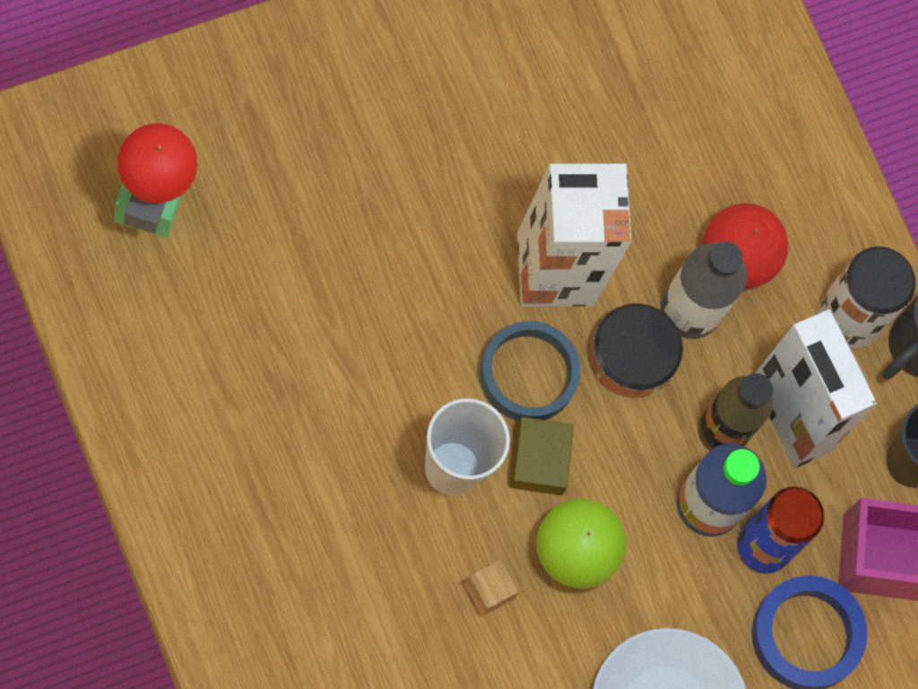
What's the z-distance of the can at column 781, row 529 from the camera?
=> Its depth is about 2.95 m.
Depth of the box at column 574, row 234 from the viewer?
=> 2.94 m, roughly.
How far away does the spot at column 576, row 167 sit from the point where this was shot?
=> I'd say 2.95 m.
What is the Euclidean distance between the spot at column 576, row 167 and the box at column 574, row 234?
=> The distance is about 0.06 m.
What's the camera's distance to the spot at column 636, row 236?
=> Around 3.16 m.
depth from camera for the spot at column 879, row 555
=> Looks like 3.10 m.
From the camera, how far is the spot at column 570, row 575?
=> Approximately 3.00 m.
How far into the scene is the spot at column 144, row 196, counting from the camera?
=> The spot at column 144, row 196 sits about 2.97 m away.
